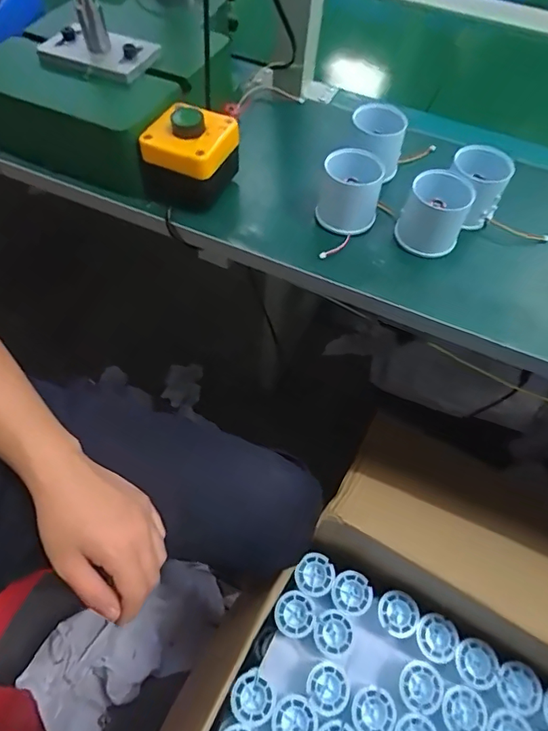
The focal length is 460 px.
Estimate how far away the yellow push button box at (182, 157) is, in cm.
41.9
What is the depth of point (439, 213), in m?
0.379
